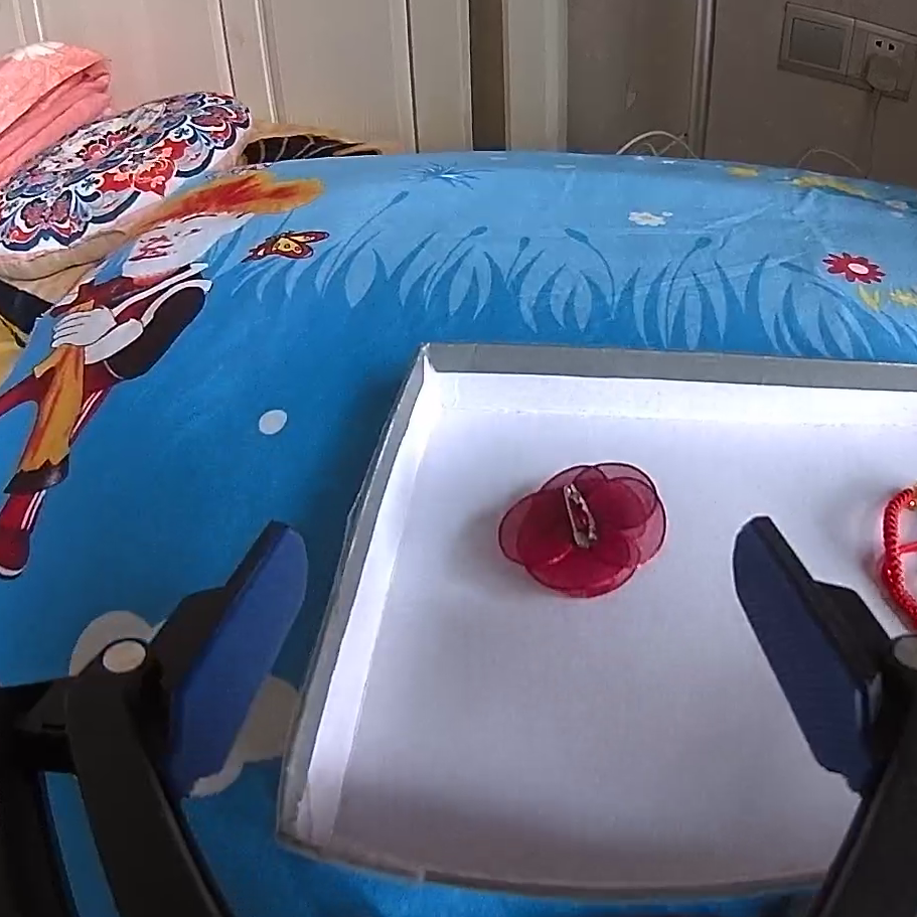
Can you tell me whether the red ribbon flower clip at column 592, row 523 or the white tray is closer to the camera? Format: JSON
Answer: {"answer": "white tray"}
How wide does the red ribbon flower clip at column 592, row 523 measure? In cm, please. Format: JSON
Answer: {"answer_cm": 5}
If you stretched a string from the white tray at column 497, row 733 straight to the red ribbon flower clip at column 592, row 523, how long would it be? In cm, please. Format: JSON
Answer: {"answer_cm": 7}
